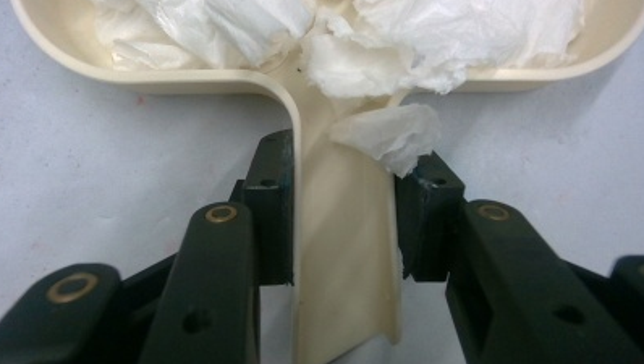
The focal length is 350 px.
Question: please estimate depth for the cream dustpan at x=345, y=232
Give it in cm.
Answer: That's 9.0 centimetres.

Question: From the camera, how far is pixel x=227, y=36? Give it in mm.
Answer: It's 81 millimetres away.

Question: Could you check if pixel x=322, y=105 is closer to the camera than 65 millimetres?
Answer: no

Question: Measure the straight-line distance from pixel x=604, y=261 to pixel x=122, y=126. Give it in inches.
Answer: approx 6.1 inches

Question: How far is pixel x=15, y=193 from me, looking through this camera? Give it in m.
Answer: It's roughly 0.104 metres from the lens.

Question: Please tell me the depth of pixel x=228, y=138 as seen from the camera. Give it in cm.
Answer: 10.7 centimetres.

